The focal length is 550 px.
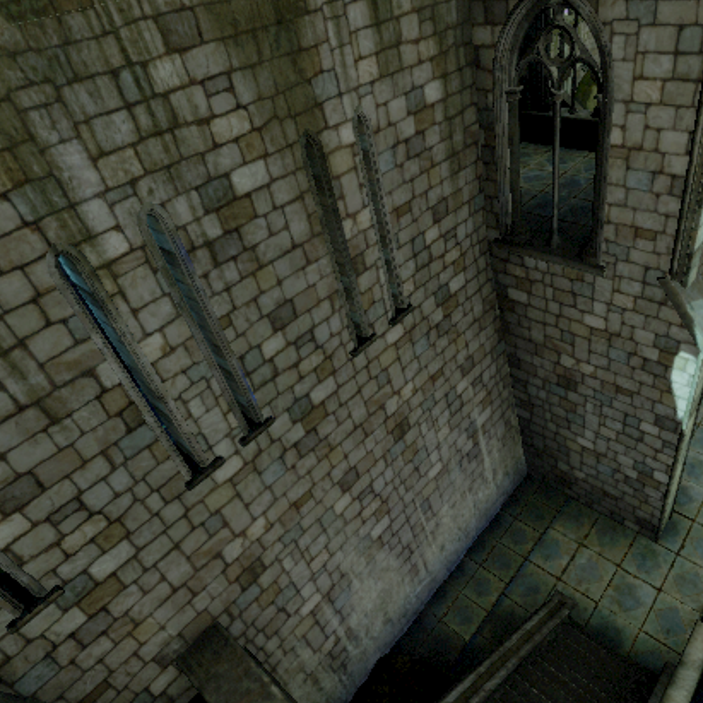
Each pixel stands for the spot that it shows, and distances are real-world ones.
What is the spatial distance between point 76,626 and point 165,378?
10.8 ft

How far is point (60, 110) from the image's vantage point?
5.39 meters

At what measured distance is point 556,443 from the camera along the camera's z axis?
13.2 m

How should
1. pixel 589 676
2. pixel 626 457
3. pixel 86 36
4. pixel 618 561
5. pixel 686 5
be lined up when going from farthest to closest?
1. pixel 618 561
2. pixel 626 457
3. pixel 589 676
4. pixel 686 5
5. pixel 86 36

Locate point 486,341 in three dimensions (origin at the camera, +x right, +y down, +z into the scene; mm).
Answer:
(3064, -230, 11924)

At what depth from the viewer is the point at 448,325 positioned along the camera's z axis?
1088 cm

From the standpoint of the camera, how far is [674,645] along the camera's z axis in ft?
35.6

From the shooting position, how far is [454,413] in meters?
11.8

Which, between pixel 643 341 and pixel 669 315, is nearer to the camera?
pixel 669 315

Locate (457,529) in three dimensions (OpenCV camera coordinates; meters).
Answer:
(2.62, 4.30, 13.10)

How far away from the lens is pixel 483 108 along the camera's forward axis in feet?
30.5

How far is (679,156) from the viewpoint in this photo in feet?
23.9

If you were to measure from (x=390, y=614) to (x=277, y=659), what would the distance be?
118 inches

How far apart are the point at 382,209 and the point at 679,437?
24.3ft

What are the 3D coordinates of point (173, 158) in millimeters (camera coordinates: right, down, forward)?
(-1871, -2095, 6203)

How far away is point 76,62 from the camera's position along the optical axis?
17.5 feet

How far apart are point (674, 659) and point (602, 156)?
33.6 ft

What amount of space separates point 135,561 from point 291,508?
95.5 inches

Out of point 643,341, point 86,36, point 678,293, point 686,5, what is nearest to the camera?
point 86,36

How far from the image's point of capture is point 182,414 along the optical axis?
7.45 metres

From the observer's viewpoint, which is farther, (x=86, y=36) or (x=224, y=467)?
(x=224, y=467)

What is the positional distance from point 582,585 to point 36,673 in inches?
416

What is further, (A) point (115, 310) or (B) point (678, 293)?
(B) point (678, 293)
